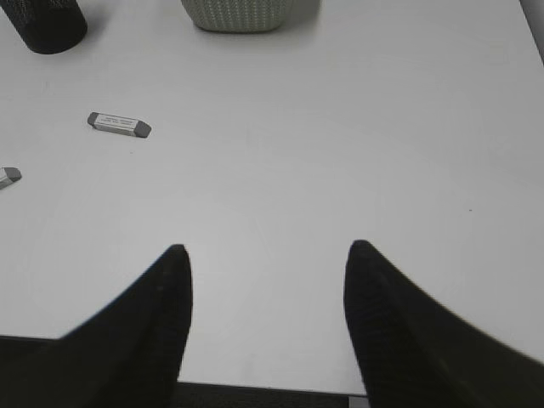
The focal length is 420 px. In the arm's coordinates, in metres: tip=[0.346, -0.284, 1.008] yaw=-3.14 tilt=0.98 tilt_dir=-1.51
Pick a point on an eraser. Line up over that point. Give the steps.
Eraser: pixel (103, 122)
Where the gripper would land: (290, 381)
Offset right in the picture ≈ -0.188 m
Offset up in the picture ≈ 0.252 m
Picture right, in the arm's axes = (cos(yaw), sin(yaw)) = (cos(-3.14), sin(-3.14)) = (-1.000, -0.002)
Picture up, in the arm's axes = (-sin(yaw), cos(yaw)) = (0.002, -1.000)
Move = offset right * picture right + offset up * picture up = -0.188 * (-1.000, -0.002) + 0.252 * (0.002, -1.000) = (0.189, -0.252) m
Target = tip + move = (0.346, -0.284) + (0.189, -0.252) = (0.535, -0.536) m
Length of the move = sqrt(0.189^2 + (-0.252)^2) = 0.315 m
Lined up before moving (within 0.02 m)? 0.315 >= 0.02, so no
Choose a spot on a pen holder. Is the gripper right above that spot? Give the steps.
Pen holder: pixel (225, 16)
Where the gripper would land: (290, 381)
Offset right in the picture ≈ -0.060 m
Offset up in the picture ≈ 0.388 m
Picture right, in the arm's axes = (cos(yaw), sin(yaw)) = (cos(-3.14), sin(-3.14)) = (-1.000, -0.002)
Picture up, in the arm's axes = (-sin(yaw), cos(yaw)) = (0.002, -1.000)
Move = offset right * picture right + offset up * picture up = -0.060 * (-1.000, -0.002) + 0.388 * (0.002, -1.000) = (0.061, -0.388) m
Target = tip + move = (0.346, -0.284) + (0.061, -0.388) = (0.407, -0.672) m
Length of the move = sqrt(0.061^2 + (-0.388)^2) = 0.393 m
Lined up (within 0.02 m)? 0.393 >= 0.02, so no
